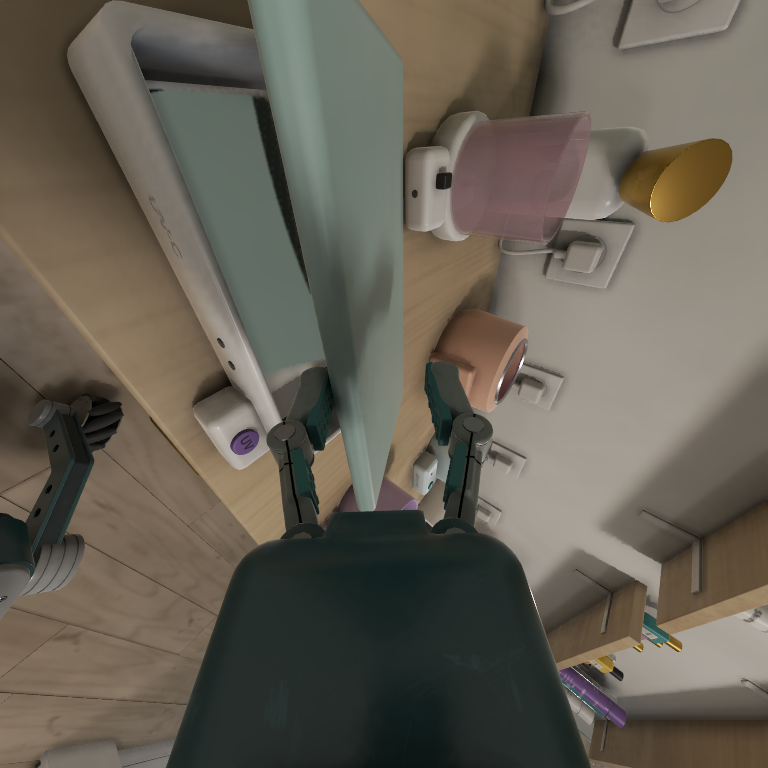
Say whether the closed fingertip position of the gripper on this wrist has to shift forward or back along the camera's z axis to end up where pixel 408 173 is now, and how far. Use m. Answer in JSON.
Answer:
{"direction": "forward", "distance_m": 0.116}

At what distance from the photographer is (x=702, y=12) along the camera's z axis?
258 mm

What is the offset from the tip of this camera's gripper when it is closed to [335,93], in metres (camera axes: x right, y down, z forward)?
(-0.010, -0.071, -0.053)

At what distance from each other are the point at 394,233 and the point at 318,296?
0.085 metres

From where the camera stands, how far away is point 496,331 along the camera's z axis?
39.1cm

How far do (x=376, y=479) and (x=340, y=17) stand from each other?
0.176 metres

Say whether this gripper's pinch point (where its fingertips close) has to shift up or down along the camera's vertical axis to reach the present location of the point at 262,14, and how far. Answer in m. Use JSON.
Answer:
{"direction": "up", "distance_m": 0.071}

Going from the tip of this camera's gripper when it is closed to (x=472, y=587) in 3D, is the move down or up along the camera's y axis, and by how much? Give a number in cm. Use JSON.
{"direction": "down", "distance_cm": 3.2}

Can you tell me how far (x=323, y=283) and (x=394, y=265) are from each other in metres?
0.086

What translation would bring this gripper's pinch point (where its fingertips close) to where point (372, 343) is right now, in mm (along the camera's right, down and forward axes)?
(-3, -21, 6)

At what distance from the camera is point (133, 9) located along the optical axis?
76 millimetres

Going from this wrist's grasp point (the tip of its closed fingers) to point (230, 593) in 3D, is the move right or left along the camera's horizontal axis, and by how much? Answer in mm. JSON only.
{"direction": "left", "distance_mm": 26}

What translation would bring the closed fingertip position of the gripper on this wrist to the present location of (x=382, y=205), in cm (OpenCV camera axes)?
(0.1, -7.8, -0.1)

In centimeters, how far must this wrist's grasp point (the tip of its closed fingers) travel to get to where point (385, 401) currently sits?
5.3

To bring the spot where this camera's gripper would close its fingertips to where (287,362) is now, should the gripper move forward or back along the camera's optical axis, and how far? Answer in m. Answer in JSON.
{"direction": "forward", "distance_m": 0.095}

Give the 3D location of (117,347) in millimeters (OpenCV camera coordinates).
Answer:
(-131, -18, 140)

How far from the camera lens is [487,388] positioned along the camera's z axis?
0.388 meters

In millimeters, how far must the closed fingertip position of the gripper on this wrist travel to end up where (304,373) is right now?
32

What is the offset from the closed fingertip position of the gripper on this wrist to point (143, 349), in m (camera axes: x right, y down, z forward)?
(-0.124, -0.021, 0.028)

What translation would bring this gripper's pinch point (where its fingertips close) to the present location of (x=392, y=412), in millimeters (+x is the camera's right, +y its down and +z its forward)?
(8, 18, 85)
